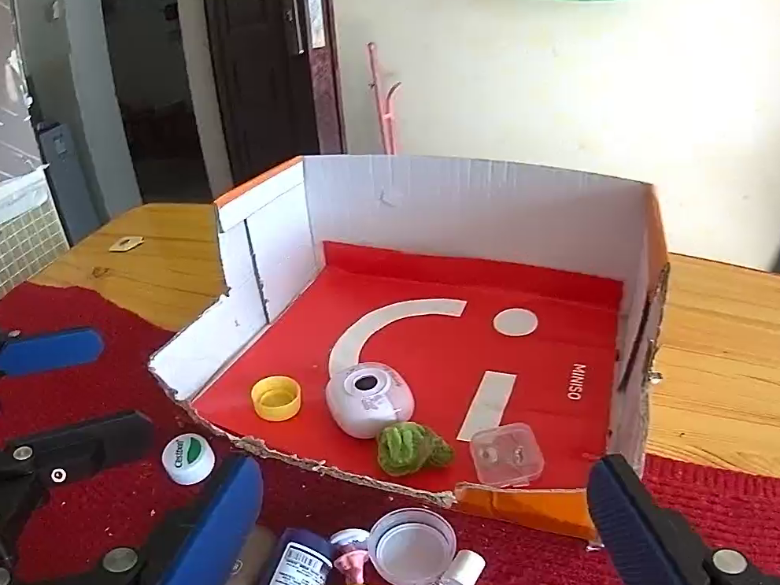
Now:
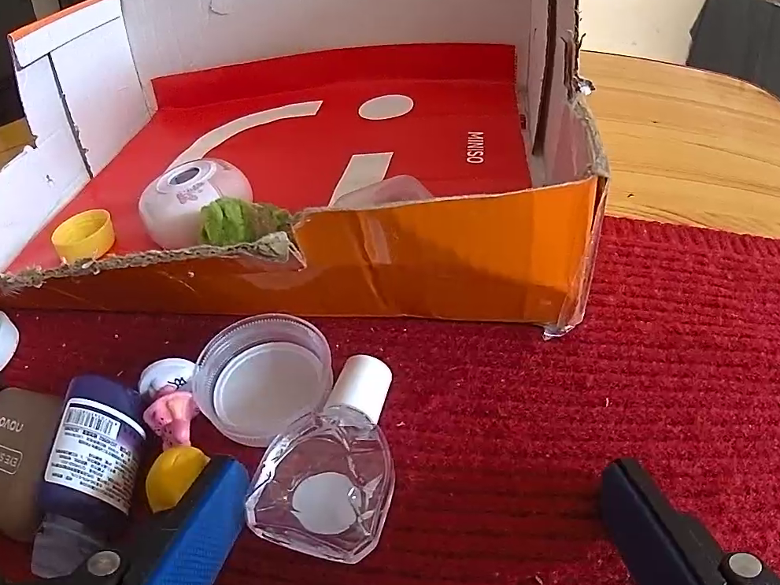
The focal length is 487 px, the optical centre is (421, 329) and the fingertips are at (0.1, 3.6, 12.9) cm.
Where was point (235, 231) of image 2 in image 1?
[408, 452]
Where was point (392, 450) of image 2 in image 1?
out of view
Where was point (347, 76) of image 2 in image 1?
[488, 282]
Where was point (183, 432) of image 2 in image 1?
[359, 575]
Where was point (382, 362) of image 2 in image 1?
[481, 555]
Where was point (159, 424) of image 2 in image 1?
[343, 568]
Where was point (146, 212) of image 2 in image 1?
[334, 401]
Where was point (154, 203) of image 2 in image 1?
[342, 399]
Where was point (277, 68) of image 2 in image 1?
[430, 262]
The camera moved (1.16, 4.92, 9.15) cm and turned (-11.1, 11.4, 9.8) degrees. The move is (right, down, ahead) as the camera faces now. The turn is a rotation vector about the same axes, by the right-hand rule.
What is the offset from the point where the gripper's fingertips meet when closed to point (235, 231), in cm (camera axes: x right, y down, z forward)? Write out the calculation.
Same point in image 1: (408, 452)
Lens distortion: too large to triangulate
Depth by eye ≈ 14.1 cm
Right of the camera ≈ -5.8 cm
Down from the camera ≈ -3.0 cm
Offset = (right, down, depth) − fingertips = (-5.8, -3.0, 14.1) − (0.1, 3.6, 12.9) = (-5.9, -6.6, 1.2) cm
Between the fingers? no
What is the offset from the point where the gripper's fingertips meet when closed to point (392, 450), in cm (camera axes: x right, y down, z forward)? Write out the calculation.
Same point in image 1: out of view, so can't triangulate
Depth by eye ≈ 12.4 cm
Right of the camera = (x − centre x) × depth ÷ focal length = (392 − 421) × 12.4 ÷ 487 = -0.7 cm
Down from the camera = (y − centre y) × depth ÷ focal length = (450 − 329) × 12.4 ÷ 487 = 3.1 cm
Offset = (right, down, depth) − fingertips = (-0.7, 3.1, 12.4) − (0.1, 3.6, 12.9) = (-0.8, -0.5, -0.5) cm
Between the fingers? yes
